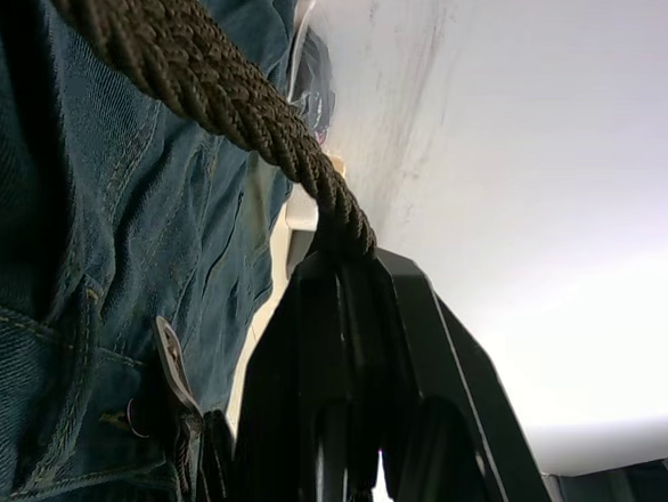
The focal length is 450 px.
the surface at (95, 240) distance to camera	0.123 metres.
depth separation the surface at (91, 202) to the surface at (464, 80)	0.555 metres.
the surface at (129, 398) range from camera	0.161 metres.
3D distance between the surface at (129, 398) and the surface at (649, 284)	1.086 metres.
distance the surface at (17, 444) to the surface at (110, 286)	0.049 metres.
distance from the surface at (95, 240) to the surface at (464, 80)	0.658 metres.
